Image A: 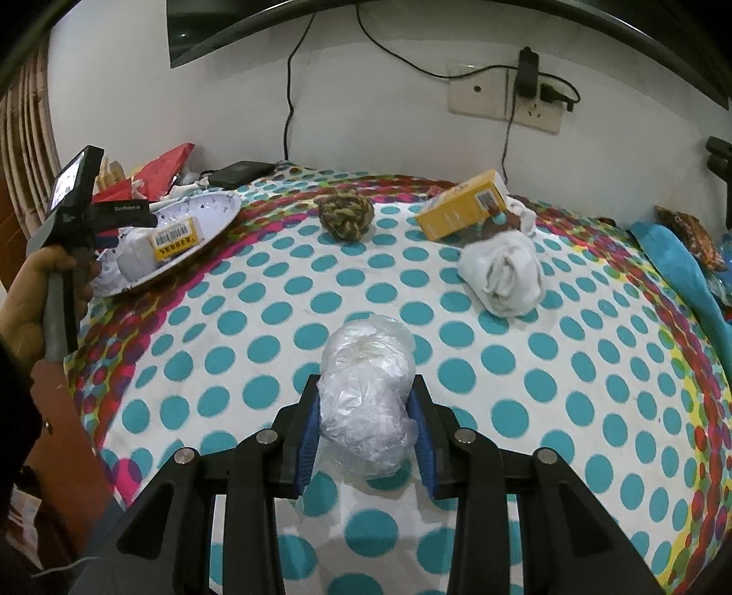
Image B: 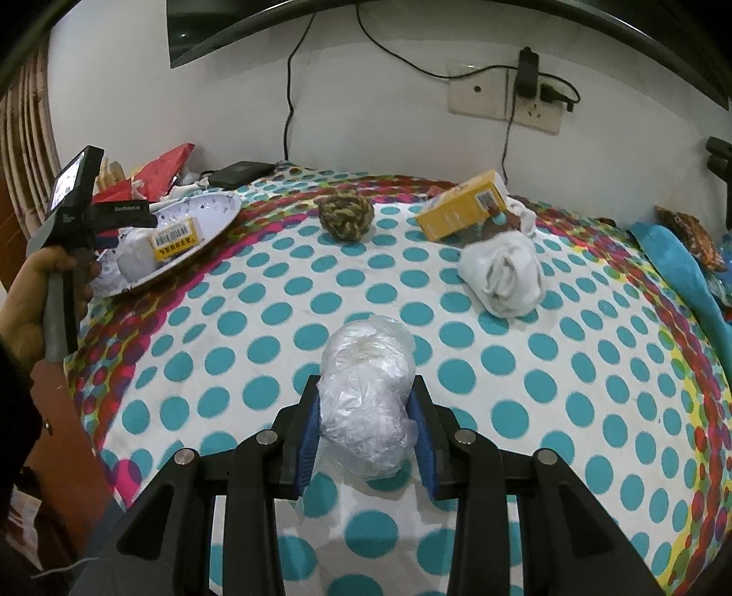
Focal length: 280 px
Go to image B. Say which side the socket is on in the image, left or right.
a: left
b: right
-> b
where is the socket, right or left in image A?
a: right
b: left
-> a
